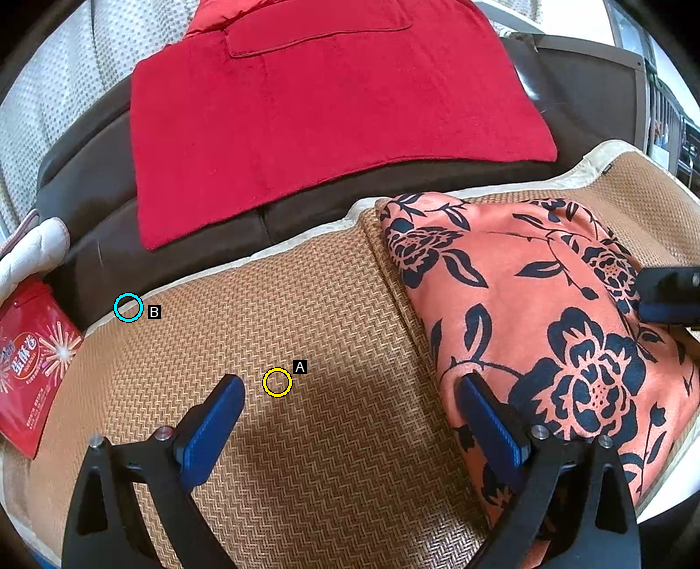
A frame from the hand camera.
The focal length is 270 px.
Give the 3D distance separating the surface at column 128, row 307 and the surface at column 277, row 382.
36.3 centimetres

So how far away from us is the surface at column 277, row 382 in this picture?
20.1 centimetres

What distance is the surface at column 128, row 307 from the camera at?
35.4 centimetres

